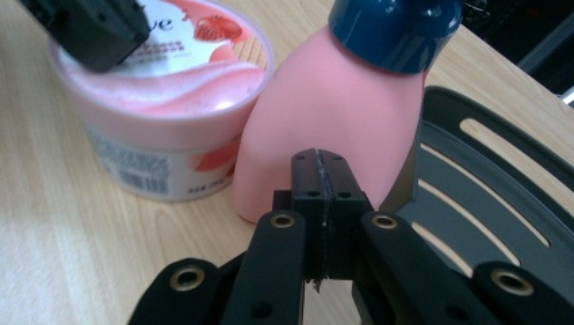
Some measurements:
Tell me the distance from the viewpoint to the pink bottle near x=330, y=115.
Approximately 9.6 cm.
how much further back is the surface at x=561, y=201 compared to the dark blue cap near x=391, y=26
Roughly 17.2 cm farther from the camera.
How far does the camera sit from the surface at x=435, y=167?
23.5 cm, roughly.
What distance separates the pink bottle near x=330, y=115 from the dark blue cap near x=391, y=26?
Just about 3.1 cm.
